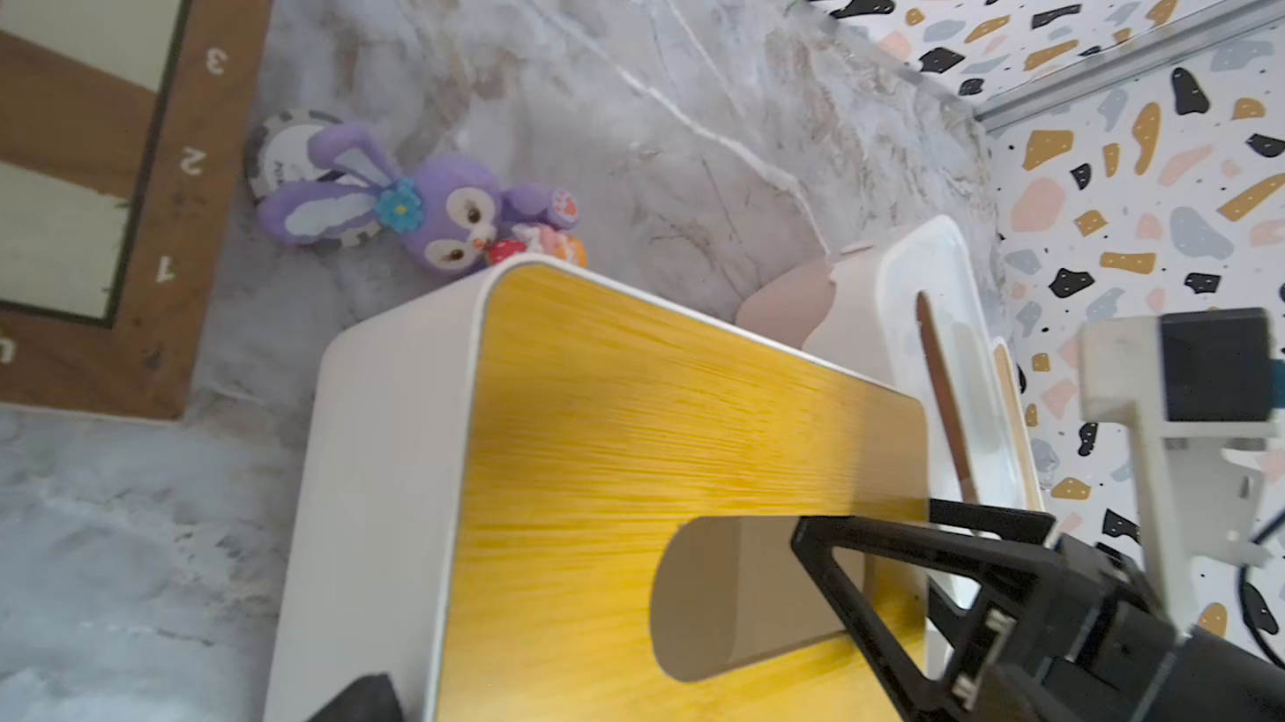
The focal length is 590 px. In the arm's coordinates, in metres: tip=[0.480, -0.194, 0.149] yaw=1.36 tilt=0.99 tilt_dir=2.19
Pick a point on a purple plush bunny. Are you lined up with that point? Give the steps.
Purple plush bunny: at (423, 202)
Spot straight below the gripper: (569, 662)
Error right in the picture ≈ -0.011 m
Error up in the picture ≈ 0.112 m
Picture right, in the arm's axes = (cos(yaw), sin(yaw)) = (cos(1.36), sin(1.36)) = (0.209, 0.978)
Picture up, in the arm's axes = (-sin(yaw), cos(yaw)) = (-0.978, 0.209)
Move = error right × picture right + error up × picture up = -0.011 × (0.209, 0.978) + 0.112 × (-0.978, 0.209) = (-0.112, 0.013) m
Target = tip + move = (0.480, -0.194) + (-0.112, 0.013) = (0.368, -0.181) m
Distance to move = √((-0.112)² + 0.013²) = 0.113 m
Lined up (within 0.02 m)? 0.113 ≥ 0.02, so no
